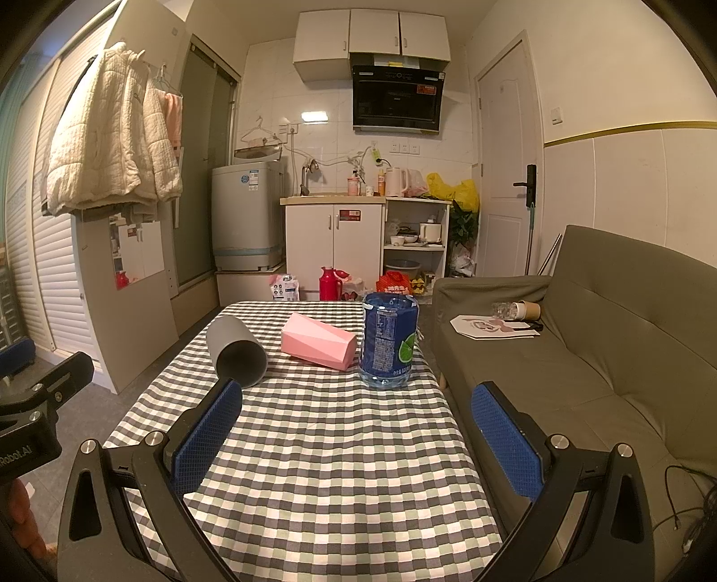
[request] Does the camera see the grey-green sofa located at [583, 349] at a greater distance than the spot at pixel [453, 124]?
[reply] no
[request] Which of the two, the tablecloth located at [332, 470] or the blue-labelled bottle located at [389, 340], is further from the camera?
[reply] the blue-labelled bottle
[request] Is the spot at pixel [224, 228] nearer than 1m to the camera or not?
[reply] no
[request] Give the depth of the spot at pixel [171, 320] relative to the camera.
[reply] about 1.376m
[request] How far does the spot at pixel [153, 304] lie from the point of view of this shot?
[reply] about 1.209m
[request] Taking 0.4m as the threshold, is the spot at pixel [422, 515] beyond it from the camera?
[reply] no
